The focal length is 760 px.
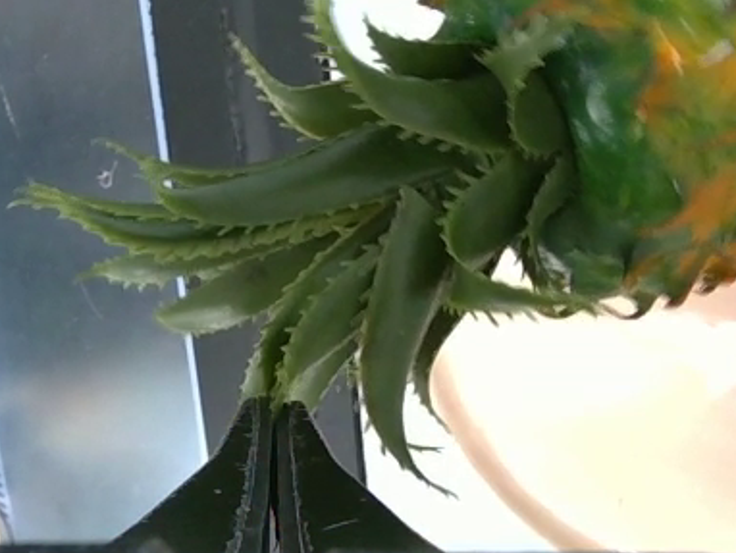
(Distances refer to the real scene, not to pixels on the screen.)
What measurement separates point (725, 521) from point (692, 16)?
0.173 meters

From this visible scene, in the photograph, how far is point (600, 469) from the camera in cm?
27.5

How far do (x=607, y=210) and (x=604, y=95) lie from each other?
2.1 centimetres

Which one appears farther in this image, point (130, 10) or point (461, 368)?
point (130, 10)

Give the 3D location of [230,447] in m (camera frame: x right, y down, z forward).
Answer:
(-0.021, 0.026, 0.112)

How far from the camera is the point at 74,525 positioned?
58.7 centimetres

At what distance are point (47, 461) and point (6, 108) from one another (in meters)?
0.284

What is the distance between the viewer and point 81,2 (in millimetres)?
440

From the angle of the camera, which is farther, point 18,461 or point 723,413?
point 18,461

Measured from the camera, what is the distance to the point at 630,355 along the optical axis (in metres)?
0.261

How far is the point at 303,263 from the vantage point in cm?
15.2

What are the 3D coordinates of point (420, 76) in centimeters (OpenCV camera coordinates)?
(0.9, -3.9, 15.0)

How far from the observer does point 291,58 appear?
342 millimetres

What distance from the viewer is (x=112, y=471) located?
524mm

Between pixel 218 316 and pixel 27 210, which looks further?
pixel 27 210

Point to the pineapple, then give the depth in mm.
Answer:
(565, 112), 147 mm

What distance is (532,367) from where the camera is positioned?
286mm

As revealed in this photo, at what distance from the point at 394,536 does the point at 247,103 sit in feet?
1.014
